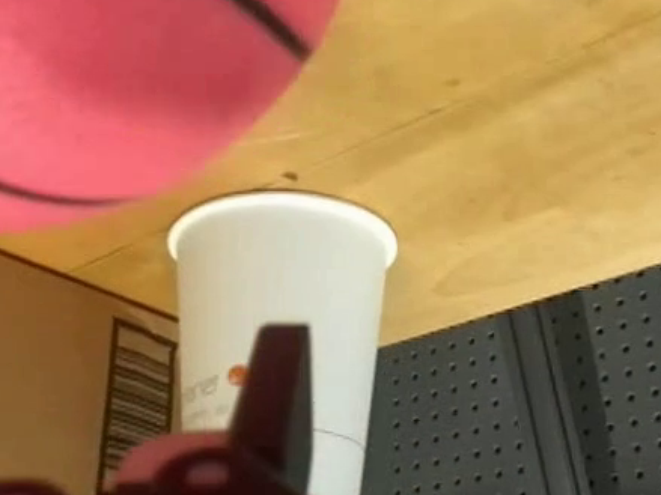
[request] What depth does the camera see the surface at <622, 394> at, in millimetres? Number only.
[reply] 1048
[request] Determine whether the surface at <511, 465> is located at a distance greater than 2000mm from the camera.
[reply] nope
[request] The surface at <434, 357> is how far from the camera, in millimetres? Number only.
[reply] 1137
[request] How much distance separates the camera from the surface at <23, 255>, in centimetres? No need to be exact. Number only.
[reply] 44
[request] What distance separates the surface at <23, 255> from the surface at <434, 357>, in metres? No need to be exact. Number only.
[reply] 0.74
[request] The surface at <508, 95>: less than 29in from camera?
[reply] yep
